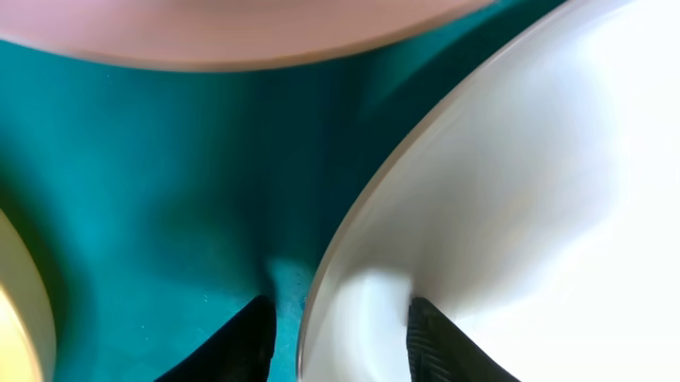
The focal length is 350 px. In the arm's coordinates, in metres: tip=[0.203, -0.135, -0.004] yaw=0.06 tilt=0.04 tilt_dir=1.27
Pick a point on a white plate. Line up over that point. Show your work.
White plate: at (511, 222)
Where the gripper would land: (338, 306)
Gap right in the image ≈ 0.047 m
Gap up in the image ≈ 0.025 m
Image right, in the arm's axes = (cos(yaw), sin(yaw)) = (cos(0.06), sin(0.06)) = (0.998, 0.060)
Image up, in the arm's axes = (-sin(yaw), cos(yaw)) = (-0.060, 0.998)
Move = gap right · image right + gap up · image up = 0.047 · (0.998, 0.060) + 0.025 · (-0.060, 0.998) = (0.045, 0.028) m
Target = tip + move = (0.203, -0.135) + (0.045, 0.028) = (0.248, -0.107) m
Distance to move = √(0.045² + 0.028²) = 0.053 m
Lined up to begin with (within 0.02 m)? 0.053 ≥ 0.02, so no
